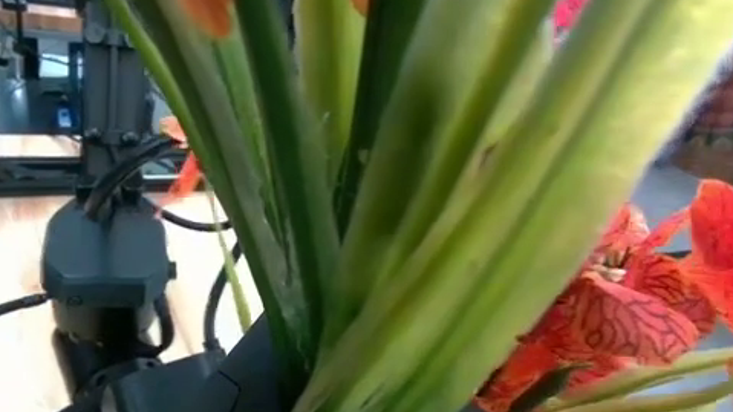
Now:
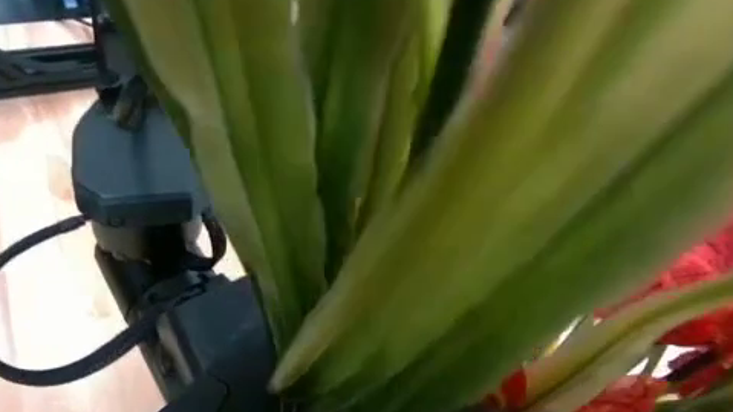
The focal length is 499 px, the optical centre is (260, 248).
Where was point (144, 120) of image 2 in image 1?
[112, 216]
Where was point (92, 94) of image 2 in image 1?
[71, 197]
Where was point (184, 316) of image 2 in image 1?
[124, 388]
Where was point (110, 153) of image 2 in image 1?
[77, 240]
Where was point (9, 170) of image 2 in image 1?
out of view
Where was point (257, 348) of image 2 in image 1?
on the gripper
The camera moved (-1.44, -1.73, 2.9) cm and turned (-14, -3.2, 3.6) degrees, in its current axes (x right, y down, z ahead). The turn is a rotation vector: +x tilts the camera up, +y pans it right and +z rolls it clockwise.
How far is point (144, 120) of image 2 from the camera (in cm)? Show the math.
In image 1: (112, 216)
Lens distortion: small
Corrected for the turn = (112, 216) rotated by (14, 3.2, -3.6) degrees = (130, 100)
Disparity in y = 100 − 120 = -20 px
Pixels from centre = 100 − 248 = -148 px
Depth = (focal length × move down − pixels from centre × move ahead) ÷ disparity = (499 × (-1.73) − (-148) × 2.9) ÷ (-20) = (-863.27 − (-429.2)) ÷ (-20) = -434.07 ÷ (-20) = 21.7 cm
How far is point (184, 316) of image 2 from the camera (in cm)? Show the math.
In image 1: (124, 388)
Lens distortion: small
Corrected for the turn = (124, 388) rotated by (14, 3.2, -3.6) degrees = (163, 269)
Disparity in y = 269 − 316 = -47 px
Pixels from centre = 269 − 248 = 21 px
Depth = (focal length × move down − pixels from centre × move ahead) ÷ disparity = (499 × (-1.73) − 21 × 2.9) ÷ (-47) = (-863.27 − 60.9) ÷ (-47) = -924.17 ÷ (-47) = 19.7 cm
